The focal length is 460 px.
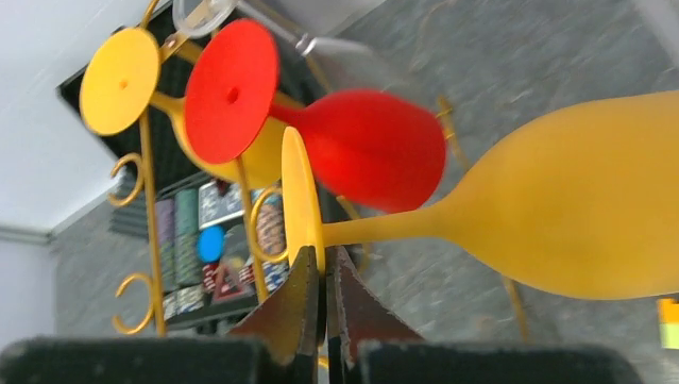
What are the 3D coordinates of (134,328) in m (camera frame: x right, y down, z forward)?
(-0.355, 0.235, 0.777)

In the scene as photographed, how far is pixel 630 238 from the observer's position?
14.4 centimetres

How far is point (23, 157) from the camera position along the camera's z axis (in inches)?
31.45

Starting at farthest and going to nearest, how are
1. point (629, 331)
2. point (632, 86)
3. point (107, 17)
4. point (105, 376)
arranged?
point (107, 17), point (632, 86), point (629, 331), point (105, 376)

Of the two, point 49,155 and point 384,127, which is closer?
point 384,127

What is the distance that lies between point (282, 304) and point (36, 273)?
114.9 centimetres

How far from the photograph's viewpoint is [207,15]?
261 millimetres

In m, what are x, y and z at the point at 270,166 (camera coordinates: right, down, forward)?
(-0.061, -0.022, 0.406)

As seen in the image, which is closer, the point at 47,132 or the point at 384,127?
the point at 384,127

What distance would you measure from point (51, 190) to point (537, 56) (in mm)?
901

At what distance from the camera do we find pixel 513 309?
0.459 m

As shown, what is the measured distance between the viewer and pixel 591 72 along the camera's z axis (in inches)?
18.56

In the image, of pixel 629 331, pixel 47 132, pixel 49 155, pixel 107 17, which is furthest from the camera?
pixel 49 155

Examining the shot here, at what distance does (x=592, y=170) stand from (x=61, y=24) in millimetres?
656

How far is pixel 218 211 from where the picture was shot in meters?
0.640

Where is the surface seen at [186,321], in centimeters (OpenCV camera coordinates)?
(-21.4, 18.1, 63.0)

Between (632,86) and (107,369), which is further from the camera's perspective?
(632,86)

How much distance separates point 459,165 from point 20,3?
559 millimetres

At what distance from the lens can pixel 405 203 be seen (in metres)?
0.326

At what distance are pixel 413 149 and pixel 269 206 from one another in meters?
0.306

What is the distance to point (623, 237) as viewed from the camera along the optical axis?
144 millimetres

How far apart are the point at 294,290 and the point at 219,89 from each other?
0.552 ft

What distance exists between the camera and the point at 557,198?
14.9 centimetres
